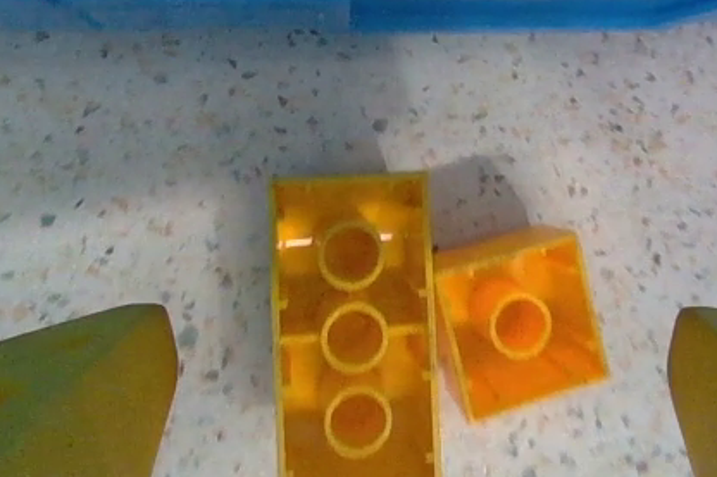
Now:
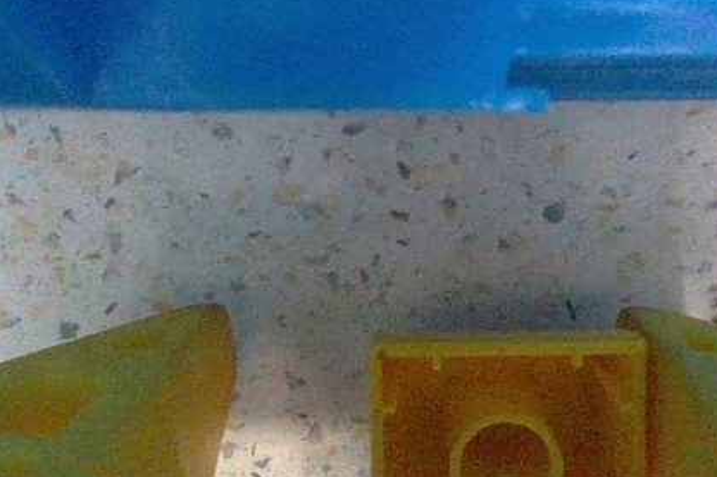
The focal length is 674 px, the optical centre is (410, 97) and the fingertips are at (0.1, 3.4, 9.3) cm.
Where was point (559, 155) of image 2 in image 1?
[382, 89]
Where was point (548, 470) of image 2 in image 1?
[377, 255]
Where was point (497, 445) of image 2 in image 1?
[345, 242]
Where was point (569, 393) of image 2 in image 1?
[385, 208]
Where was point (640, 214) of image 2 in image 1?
[432, 125]
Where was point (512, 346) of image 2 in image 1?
[353, 177]
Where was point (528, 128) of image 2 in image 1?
[361, 72]
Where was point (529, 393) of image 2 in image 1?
[363, 210]
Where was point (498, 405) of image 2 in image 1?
[346, 216]
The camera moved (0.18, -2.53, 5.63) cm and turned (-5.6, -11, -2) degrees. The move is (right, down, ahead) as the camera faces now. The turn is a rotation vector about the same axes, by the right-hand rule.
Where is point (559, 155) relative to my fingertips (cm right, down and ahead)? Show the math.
In image 1: (382, 89)
Lens distortion: small
Without the rotation = (382, 89) rotated by (5.6, 11, 2) degrees = (514, 23)
Parallax in y = 23 − 155 = -132 px
Pixels from centre = 23 − 97 = -74 px
Depth = (focal length × move down − pixels from centre × move ahead) ÷ parallax = (674 × (-2.53) − (-74) × 5.63) ÷ (-132) = (-1705.22 − (-416.62)) ÷ (-132) = -1288.6 ÷ (-132) = 9.8 cm
Right of the camera = (x − centre x) × depth ÷ focal length = (559 − 410) × 9.8 ÷ 674 = 2.2 cm
Down from the camera = (y − centre y) × depth ÷ focal length = (155 − 97) × 9.8 ÷ 674 = 0.8 cm
From the fingertips = (right, down, depth) − fingertips = (2.2, 0.8, 9.8) − (0.1, 3.4, 9.3) = (2.1, -2.6, 0.5) cm
Between the fingers? no
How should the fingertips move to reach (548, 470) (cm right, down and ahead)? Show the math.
In image 1: (377, 255)
Lens distortion: small
Without the rotation = (377, 255) rotated by (5.6, 11, 2) degrees = (502, 189)
Parallax in y = 189 − 470 = -281 px
Pixels from centre = 189 − 97 = 92 px
Depth = (focal length × move down − pixels from centre × move ahead) ÷ parallax = (674 × (-2.53) − 92 × 5.63) ÷ (-281) = (-1705.22 − 517.96) ÷ (-281) = -2223.18 ÷ (-281) = 7.9 cm
Right of the camera = (x − centre x) × depth ÷ focal length = (548 − 410) × 7.9 ÷ 674 = 1.6 cm
Down from the camera = (y − centre y) × depth ÷ focal length = (470 − 97) × 7.9 ÷ 674 = 4.4 cm
From the fingertips = (right, down, depth) − fingertips = (1.6, 4.4, 7.9) − (0.1, 3.4, 9.3) = (1.5, 1.0, -1.4) cm
Between the fingers? yes
